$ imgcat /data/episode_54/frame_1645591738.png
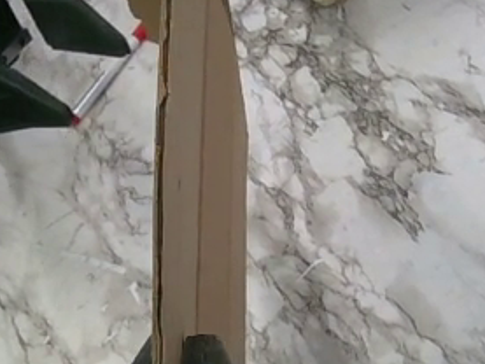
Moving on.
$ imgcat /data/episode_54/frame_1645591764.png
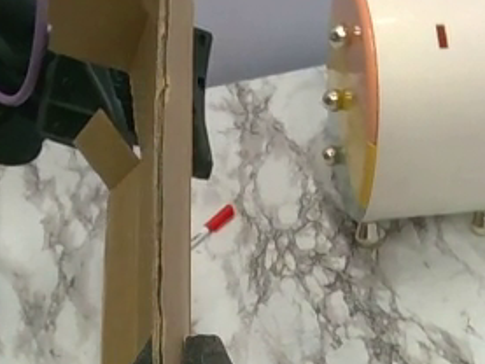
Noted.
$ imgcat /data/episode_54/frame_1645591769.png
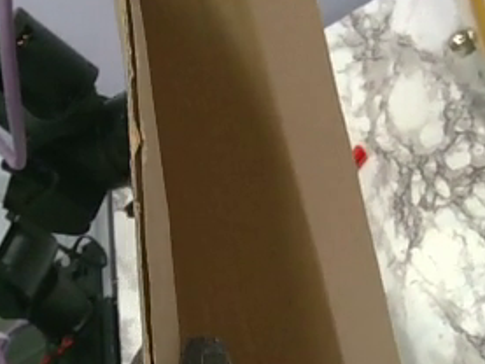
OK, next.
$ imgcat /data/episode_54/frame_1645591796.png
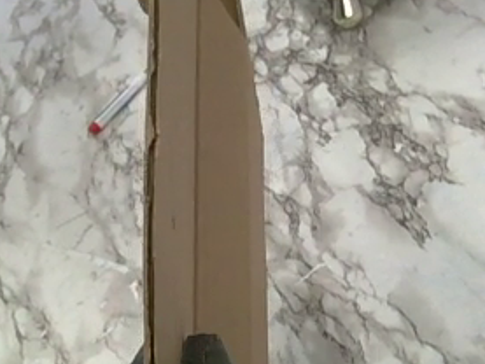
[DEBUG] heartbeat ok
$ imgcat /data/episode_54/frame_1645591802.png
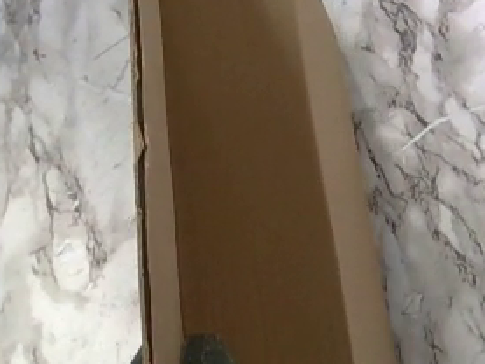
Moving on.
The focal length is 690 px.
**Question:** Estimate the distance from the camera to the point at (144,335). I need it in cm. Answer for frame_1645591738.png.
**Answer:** Maybe 49.4 cm.

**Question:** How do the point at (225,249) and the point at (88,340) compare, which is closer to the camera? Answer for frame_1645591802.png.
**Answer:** Looks like the point at (225,249).

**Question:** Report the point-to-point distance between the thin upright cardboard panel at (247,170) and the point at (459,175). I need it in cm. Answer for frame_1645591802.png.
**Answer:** I get 13.1 cm.

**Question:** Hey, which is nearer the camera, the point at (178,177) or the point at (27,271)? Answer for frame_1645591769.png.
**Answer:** That would be the point at (178,177).

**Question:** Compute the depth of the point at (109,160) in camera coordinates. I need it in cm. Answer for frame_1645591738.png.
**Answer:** 58.7 cm, roughly.

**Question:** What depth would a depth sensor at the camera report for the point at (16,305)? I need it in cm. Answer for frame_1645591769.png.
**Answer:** The point at (16,305) sits about 63.3 cm away.

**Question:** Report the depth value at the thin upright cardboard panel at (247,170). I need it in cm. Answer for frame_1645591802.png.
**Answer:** Close to 20.9 cm.

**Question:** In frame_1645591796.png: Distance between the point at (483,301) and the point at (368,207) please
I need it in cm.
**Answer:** About 10.8 cm, straight-line.

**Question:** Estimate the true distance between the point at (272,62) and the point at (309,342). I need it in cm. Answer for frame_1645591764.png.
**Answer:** About 46.5 cm.

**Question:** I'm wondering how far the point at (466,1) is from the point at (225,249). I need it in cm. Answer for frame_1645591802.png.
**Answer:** Approximately 19.9 cm.

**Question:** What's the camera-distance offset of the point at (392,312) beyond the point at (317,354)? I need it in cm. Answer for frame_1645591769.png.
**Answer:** It's 35.3 cm deeper.

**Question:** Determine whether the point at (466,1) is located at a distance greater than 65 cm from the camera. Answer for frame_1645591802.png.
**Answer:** No

